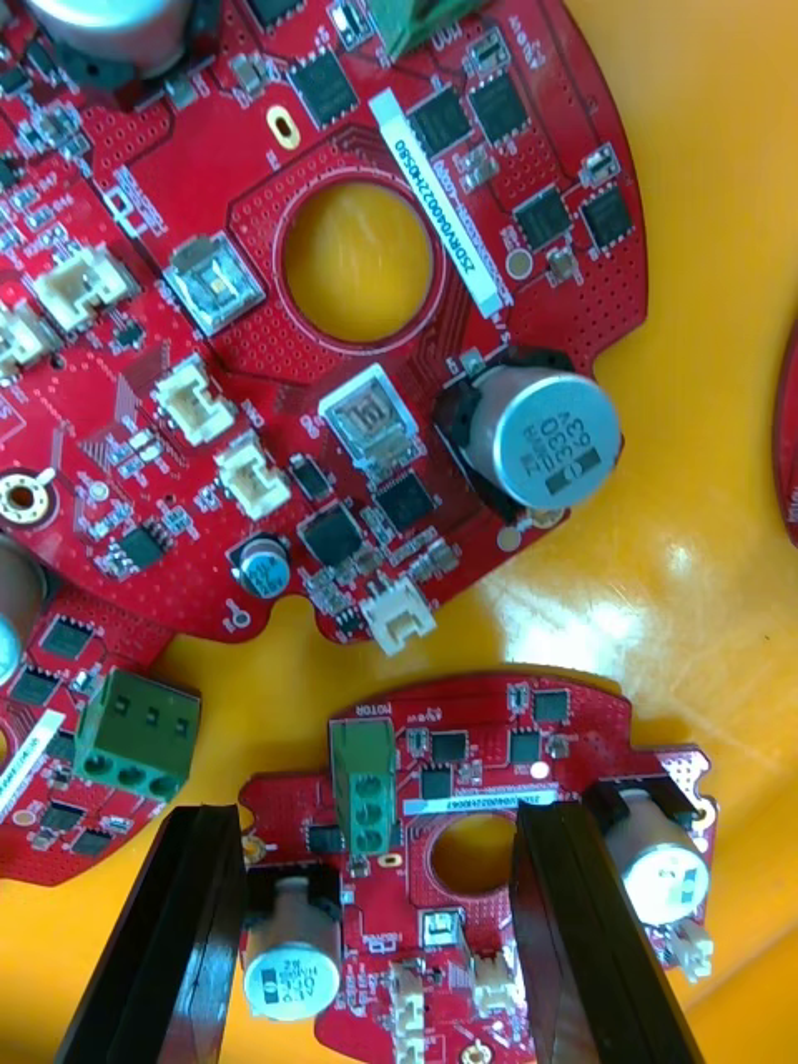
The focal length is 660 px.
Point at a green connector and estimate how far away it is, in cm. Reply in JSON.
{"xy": [132, 733], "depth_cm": 9.5}
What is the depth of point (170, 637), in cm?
10.0
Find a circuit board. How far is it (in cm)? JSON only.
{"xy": [449, 752], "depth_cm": 11.4}
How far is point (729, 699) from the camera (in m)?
0.119
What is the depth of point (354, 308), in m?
0.085
